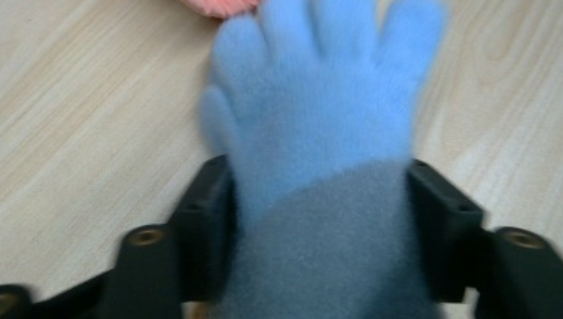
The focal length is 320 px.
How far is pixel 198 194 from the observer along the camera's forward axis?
0.248 ft

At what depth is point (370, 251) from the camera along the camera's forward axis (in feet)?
0.245

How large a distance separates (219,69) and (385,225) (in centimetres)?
6.8

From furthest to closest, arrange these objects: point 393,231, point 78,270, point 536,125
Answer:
point 536,125 > point 78,270 > point 393,231

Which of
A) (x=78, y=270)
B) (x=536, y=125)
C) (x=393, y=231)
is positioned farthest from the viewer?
(x=536, y=125)

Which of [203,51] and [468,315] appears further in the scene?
[203,51]

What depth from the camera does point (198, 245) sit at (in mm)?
69

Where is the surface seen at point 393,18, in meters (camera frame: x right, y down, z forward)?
(0.040, -0.051, 0.115)

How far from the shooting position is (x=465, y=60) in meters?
0.135

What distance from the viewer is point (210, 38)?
5.25 inches

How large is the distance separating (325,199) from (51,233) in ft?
0.299

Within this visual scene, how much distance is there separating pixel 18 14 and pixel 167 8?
0.201 ft

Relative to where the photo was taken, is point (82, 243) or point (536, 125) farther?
point (536, 125)

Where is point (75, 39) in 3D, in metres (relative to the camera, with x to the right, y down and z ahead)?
(-0.084, -0.049, 0.131)

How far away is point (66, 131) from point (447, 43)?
0.156 meters

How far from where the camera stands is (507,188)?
116 mm

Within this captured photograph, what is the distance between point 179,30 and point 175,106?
0.117 feet

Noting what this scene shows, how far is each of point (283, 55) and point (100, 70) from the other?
0.252ft

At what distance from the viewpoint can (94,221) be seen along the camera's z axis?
0.107 meters

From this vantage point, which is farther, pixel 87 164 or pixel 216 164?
pixel 87 164

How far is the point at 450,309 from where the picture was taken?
87 mm

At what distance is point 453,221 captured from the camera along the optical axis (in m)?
0.068

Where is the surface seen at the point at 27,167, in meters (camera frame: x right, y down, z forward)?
(-0.089, 0.003, 0.112)
